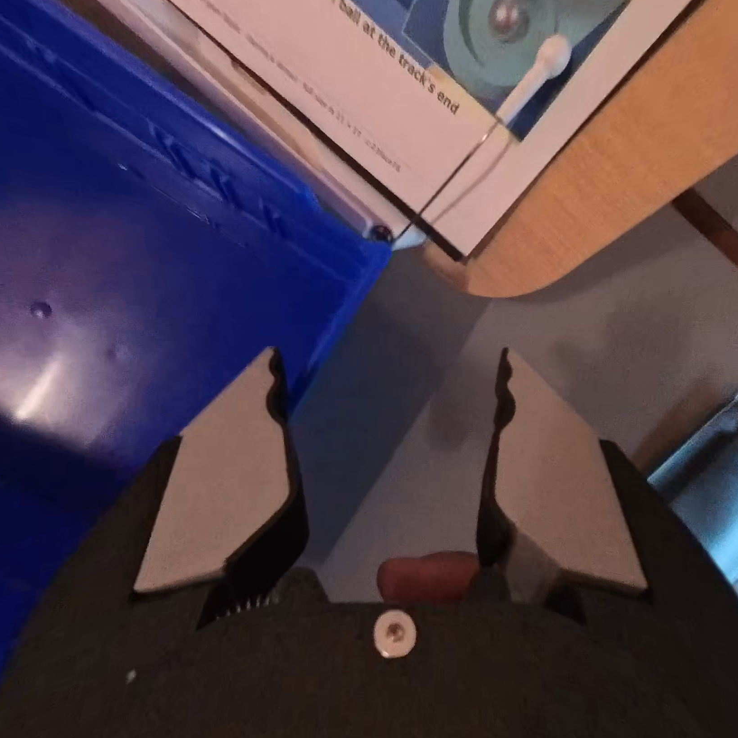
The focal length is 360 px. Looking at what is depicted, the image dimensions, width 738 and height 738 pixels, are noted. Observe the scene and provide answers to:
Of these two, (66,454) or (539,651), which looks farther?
(66,454)

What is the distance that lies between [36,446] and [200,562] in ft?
0.703

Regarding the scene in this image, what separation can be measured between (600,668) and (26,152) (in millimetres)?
315

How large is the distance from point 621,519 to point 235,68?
0.223 m

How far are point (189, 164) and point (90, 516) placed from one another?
0.196 meters

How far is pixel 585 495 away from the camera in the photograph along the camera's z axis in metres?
0.071

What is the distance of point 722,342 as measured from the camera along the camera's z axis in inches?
9.83

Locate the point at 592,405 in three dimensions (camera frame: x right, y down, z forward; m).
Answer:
(0.158, 0.027, 0.242)

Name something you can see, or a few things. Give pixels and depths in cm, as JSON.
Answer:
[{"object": "blue bin", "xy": [123, 279], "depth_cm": 21.9}]

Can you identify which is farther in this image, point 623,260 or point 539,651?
point 623,260

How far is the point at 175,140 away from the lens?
0.533 ft

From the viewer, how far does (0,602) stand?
0.485 feet

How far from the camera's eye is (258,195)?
167mm

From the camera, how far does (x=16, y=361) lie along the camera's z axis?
0.213 metres

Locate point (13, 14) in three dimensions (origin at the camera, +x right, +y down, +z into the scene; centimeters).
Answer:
(-13.0, -13.0, 15.1)

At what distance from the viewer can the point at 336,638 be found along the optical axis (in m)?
0.048

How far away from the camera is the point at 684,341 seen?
24.7 cm

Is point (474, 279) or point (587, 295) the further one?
point (587, 295)
